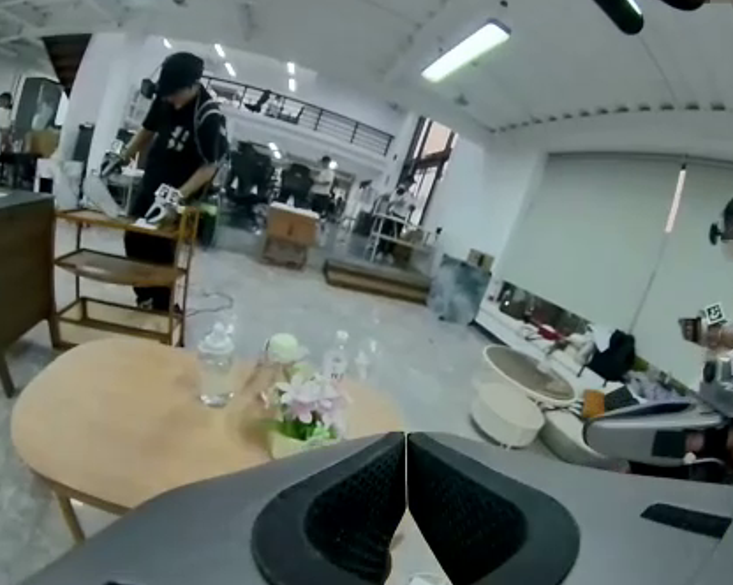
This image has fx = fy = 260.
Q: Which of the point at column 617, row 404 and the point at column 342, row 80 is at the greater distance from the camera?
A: The point at column 342, row 80
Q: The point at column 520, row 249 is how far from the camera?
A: 2.91 meters
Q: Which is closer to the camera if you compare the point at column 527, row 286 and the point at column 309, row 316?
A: The point at column 309, row 316
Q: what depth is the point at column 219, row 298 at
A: 2.00 meters
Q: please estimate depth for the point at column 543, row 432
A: 1.33 meters
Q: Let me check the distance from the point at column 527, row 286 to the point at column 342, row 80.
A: 3.42 meters
